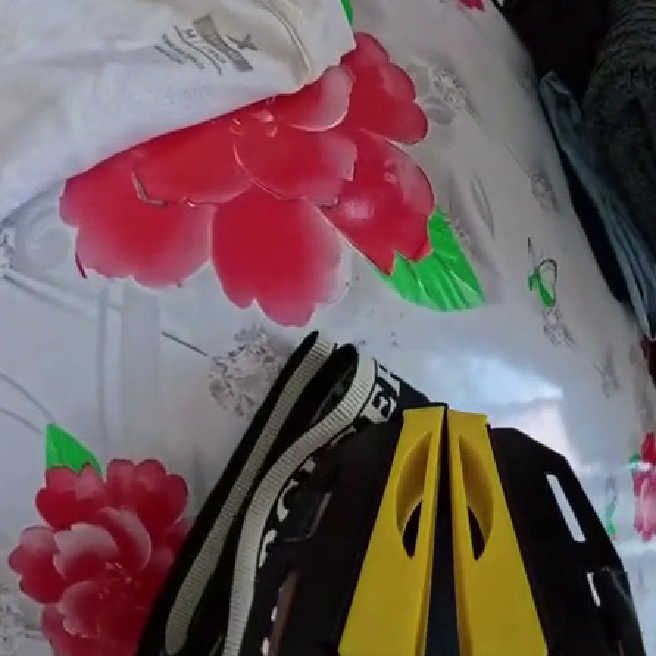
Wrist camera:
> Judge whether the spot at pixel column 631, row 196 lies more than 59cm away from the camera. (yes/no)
no
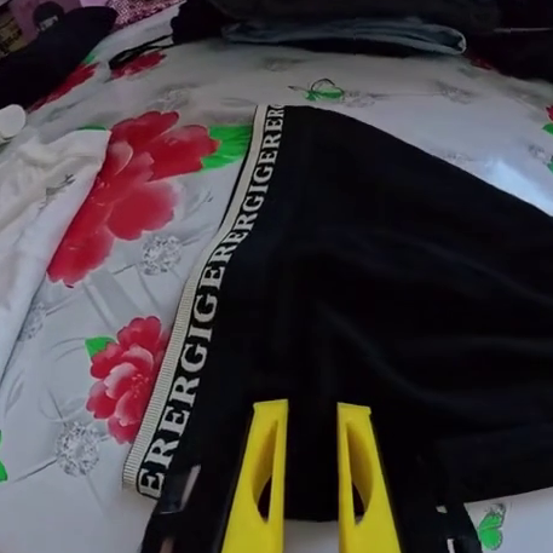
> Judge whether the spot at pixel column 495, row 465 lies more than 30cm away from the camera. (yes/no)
no
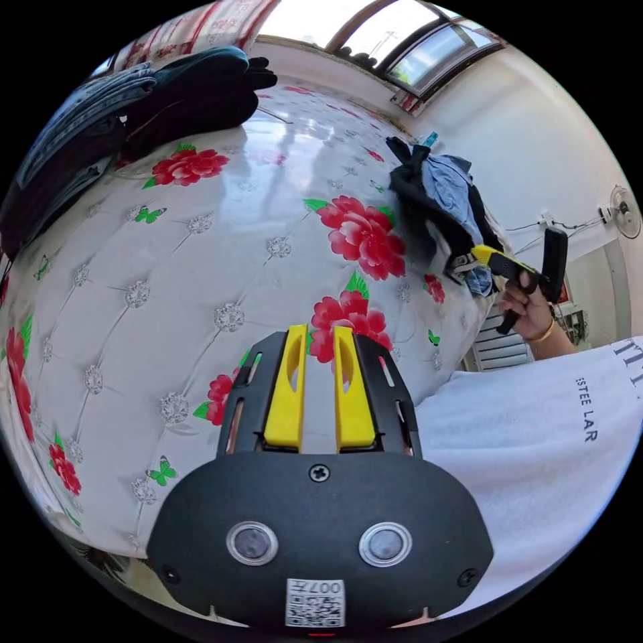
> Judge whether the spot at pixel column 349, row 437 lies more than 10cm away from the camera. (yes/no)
no
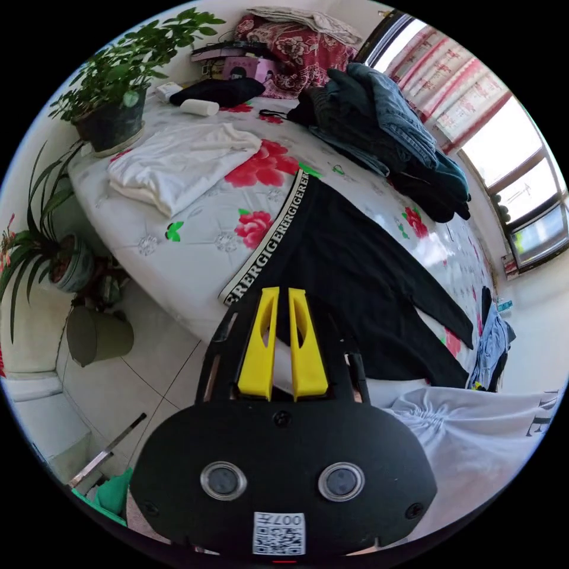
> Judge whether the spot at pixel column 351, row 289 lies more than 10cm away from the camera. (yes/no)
yes
